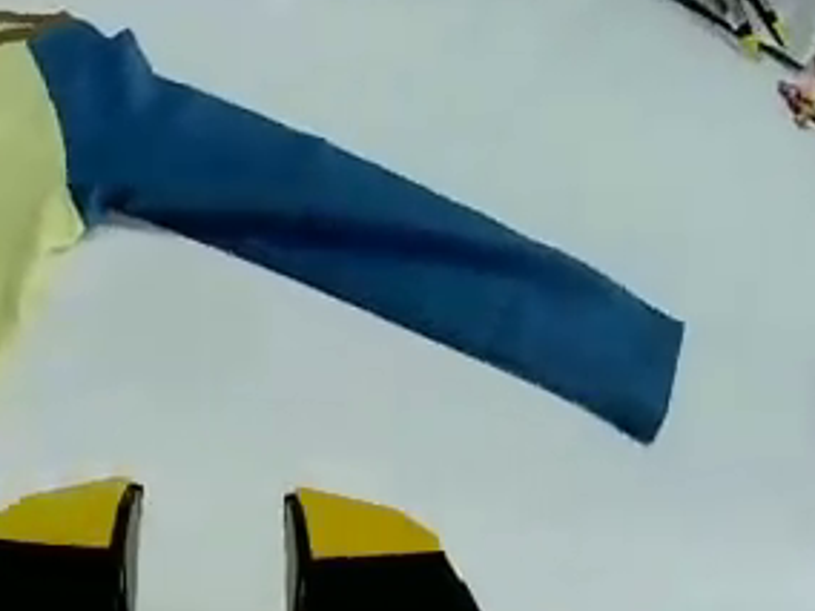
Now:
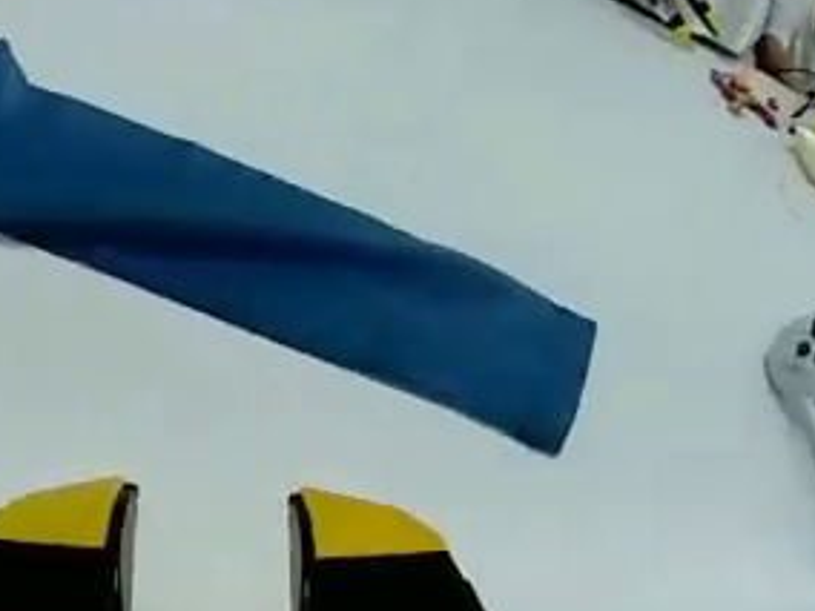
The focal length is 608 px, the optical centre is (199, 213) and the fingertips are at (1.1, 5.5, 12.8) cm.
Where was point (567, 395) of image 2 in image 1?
[660, 390]
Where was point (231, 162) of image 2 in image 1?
[357, 158]
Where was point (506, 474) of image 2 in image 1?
[603, 464]
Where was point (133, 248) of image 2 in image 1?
[277, 239]
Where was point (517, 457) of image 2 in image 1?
[617, 446]
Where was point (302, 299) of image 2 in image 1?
[428, 293]
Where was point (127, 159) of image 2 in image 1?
[261, 152]
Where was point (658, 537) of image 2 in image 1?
[729, 530]
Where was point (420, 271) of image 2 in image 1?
[528, 269]
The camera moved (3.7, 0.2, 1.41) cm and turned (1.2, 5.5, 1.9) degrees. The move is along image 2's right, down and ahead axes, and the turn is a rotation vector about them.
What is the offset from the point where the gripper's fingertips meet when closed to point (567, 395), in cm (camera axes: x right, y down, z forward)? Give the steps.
Match in image 1: (660, 390)
Lens distortion: too large to triangulate
Depth by eye ≈ 21.9 cm
Right of the camera ≈ 15.9 cm
Down from the camera ≈ 7.9 cm
From the fingertips = (right, down, depth) − fingertips = (15.9, 7.9, 21.9) − (1.1, 5.5, 12.8) = (14.8, 2.4, 9.1) cm
If I closed now, would that point be between the fingertips? no
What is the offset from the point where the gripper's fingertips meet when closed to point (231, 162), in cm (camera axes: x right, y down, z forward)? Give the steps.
Match in image 1: (357, 158)
Lens distortion: too large to triangulate
Depth by eye ≈ 31.1 cm
Right of the camera = (x − centre x) × depth ÷ focal length = (231 − 199) × 31.1 ÷ 608 = 1.6 cm
Down from the camera = (y − centre y) × depth ÷ focal length = (162 − 213) × 31.1 ÷ 608 = -2.6 cm
From the fingertips = (right, down, depth) − fingertips = (1.6, -2.6, 31.1) − (1.1, 5.5, 12.8) = (0.5, -8.1, 18.3) cm
If I closed now, would that point be between the fingertips? no
